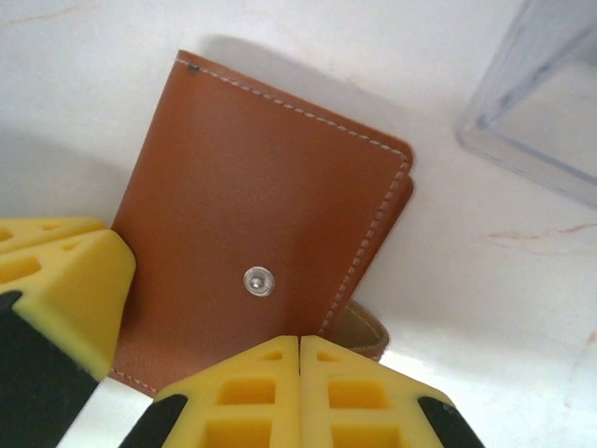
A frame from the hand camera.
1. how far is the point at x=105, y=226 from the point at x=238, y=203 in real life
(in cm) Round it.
About 5 cm, straight-line.
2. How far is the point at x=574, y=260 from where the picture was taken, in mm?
It's roughly 109 mm from the lens.
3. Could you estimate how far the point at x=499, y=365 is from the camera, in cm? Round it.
12 cm.
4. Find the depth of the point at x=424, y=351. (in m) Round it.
0.12 m or so.
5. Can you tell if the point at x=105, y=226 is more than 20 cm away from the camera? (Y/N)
N.
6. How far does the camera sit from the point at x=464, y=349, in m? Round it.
Roughly 0.12 m from the viewpoint.
